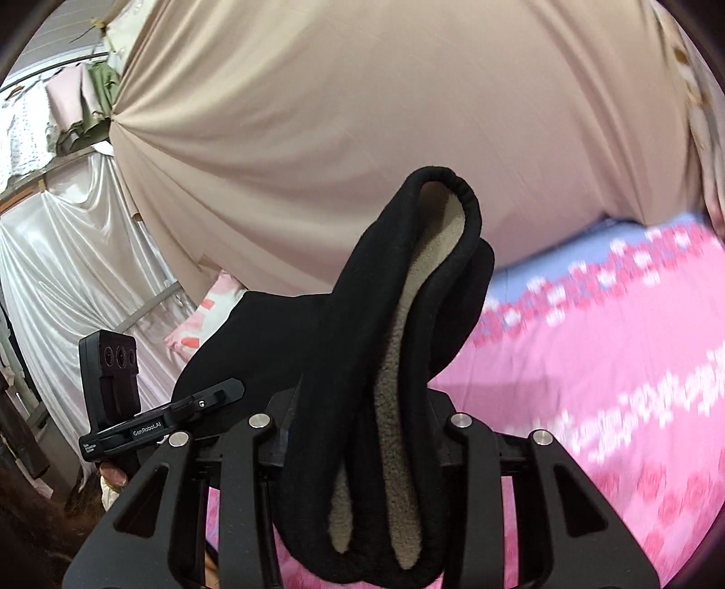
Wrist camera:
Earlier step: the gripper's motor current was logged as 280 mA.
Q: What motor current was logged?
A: The logged motor current was 280 mA.
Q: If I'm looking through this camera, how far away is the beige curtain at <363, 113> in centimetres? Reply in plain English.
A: Looks like 37.4 centimetres.
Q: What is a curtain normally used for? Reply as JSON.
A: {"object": "curtain", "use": "covering a window or opening for privacy or shade"}
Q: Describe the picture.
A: A black gripper holds a folded black fabric item with a beige fuzzy strip over a pink floral sheet, with a large beige drape behind and clothes hanging at the upper left.
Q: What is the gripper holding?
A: A folded black fabric item
